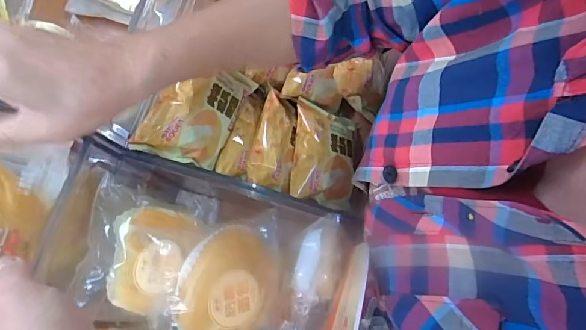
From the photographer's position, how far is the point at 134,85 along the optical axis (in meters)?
0.282

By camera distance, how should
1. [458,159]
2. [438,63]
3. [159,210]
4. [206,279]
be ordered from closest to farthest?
[458,159], [438,63], [206,279], [159,210]

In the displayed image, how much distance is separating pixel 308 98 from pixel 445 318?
1.103 ft

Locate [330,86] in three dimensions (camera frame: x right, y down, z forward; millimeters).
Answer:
(48, -100, 532)

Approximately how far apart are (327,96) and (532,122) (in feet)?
1.104

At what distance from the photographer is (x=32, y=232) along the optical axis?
1.058 feet

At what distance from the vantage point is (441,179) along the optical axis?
0.259m

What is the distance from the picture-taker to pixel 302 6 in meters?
0.323

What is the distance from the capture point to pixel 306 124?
50.5 centimetres

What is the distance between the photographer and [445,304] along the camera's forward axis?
0.255m

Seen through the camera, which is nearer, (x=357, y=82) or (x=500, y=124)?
(x=500, y=124)

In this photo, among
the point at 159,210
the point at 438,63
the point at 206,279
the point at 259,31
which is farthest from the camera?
the point at 159,210

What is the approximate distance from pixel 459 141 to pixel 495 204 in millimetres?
51

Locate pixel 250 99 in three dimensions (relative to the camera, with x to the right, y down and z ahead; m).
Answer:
(-0.051, -0.080, 0.510)

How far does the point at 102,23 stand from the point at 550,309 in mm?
527

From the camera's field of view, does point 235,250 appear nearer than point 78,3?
Yes

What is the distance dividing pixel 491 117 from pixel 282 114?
29.8 centimetres

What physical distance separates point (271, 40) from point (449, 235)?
0.641ft

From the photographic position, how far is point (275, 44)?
332mm

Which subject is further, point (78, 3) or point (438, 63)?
point (78, 3)

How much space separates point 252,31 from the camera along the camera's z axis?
318 millimetres

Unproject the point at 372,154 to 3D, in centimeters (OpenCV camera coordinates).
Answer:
(6.0, -0.8, 31.7)

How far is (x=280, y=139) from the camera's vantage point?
0.493m
